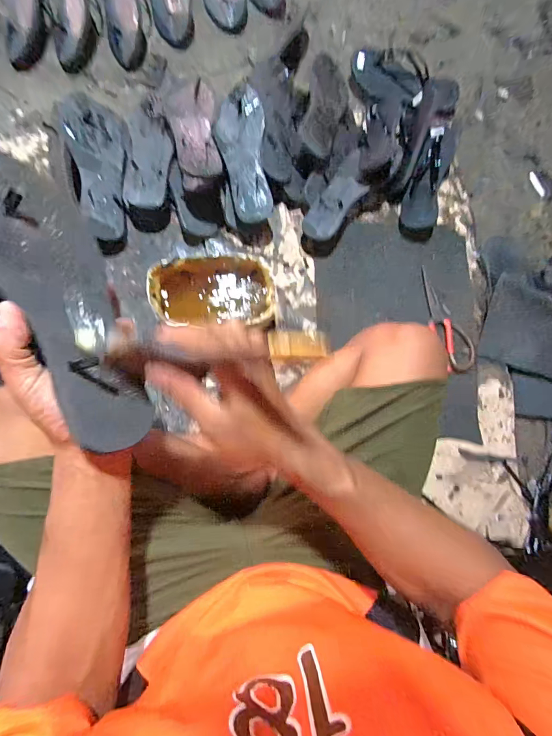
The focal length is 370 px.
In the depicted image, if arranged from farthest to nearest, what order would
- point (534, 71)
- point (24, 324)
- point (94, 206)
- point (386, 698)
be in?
point (534, 71)
point (94, 206)
point (24, 324)
point (386, 698)

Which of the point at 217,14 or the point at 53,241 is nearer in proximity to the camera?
the point at 53,241

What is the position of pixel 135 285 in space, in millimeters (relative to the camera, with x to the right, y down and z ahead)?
(-255, -150, 668)

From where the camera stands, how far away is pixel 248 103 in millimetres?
610

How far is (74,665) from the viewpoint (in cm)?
28.2

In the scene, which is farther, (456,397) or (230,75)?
(230,75)

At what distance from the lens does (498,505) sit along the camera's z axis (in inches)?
25.62

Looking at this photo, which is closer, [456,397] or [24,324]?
[24,324]

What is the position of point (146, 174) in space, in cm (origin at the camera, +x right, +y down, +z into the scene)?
(-22.0, -32.7, 62.3)

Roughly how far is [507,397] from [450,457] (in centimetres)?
14.6

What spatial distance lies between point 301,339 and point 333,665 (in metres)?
0.493

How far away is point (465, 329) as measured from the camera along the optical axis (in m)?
0.668

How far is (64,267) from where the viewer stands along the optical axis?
0.291 metres

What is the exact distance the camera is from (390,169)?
0.663 m

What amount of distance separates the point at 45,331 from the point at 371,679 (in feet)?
1.057

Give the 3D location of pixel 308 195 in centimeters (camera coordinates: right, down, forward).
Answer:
(6.1, -31.9, 68.2)

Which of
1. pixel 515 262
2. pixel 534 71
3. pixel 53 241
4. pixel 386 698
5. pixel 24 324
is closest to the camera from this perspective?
pixel 386 698

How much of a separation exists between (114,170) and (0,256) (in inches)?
18.10

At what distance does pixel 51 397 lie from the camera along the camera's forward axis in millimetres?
267

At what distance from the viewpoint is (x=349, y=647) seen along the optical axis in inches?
10.77

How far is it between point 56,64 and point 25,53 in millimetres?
51

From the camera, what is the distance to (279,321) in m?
0.686

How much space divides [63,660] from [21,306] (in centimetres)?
26.8
